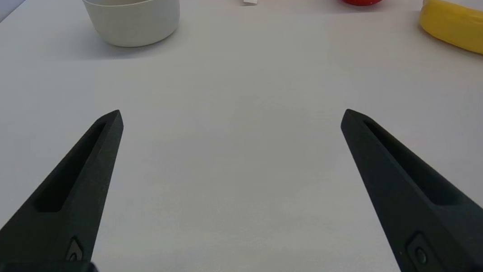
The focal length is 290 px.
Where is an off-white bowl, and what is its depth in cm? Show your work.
Location: (122, 21)
Opposite edges: (88, 13), (178, 4)
Size in pixels = √((178 − 88)² + (13 − 4)²) = 90 px
Real size ≈ 9.9 cm
Distance from the camera = focal length × real size ÷ size in pixels = 290 × 9.9 ÷ 90 = 31.9 cm
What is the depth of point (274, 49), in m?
0.324
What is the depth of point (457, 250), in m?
0.064
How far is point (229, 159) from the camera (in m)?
0.220
